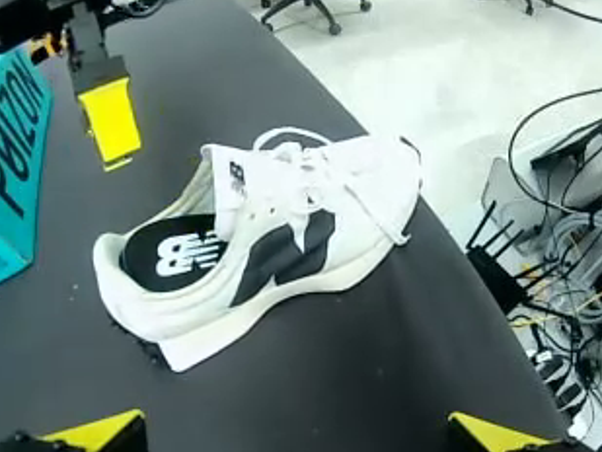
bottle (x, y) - No bottle visible.
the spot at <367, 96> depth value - 1715 mm.
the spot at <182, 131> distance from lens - 495 mm.
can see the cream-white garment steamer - N.
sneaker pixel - <263, 228>
